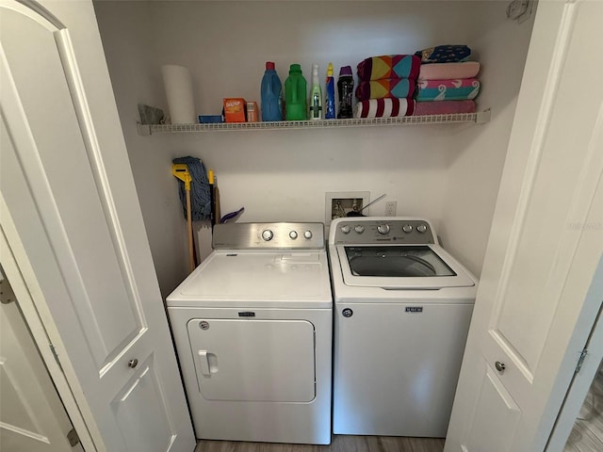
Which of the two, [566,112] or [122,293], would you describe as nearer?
[566,112]

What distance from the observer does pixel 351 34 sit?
5.56 ft

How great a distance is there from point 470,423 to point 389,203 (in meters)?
1.38

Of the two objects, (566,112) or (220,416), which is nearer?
(566,112)

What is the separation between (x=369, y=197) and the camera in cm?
201

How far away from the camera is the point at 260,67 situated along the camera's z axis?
5.87 feet

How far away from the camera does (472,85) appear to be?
1479 mm

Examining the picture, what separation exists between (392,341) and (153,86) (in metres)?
2.13

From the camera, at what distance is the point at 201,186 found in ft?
6.36

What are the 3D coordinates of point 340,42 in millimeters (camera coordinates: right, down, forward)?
(264, -1236, 1714)

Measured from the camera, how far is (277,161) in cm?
198

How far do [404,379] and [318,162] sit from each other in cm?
152

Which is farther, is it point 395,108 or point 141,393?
point 395,108

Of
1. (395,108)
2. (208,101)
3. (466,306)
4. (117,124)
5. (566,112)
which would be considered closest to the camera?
(566,112)

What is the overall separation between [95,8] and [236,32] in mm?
786

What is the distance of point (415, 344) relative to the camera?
1337 mm

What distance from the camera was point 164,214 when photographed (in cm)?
180

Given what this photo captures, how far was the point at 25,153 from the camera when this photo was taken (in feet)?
2.13

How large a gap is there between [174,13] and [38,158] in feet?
5.28

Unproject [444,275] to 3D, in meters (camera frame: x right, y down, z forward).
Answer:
(0.82, 0.28, 1.45)

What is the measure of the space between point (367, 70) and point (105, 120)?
1393mm

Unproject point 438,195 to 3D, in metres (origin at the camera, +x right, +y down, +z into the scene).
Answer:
(1.07, -0.24, 1.99)

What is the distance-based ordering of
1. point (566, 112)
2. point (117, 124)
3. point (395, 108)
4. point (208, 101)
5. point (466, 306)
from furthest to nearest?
point (208, 101) → point (395, 108) → point (466, 306) → point (117, 124) → point (566, 112)
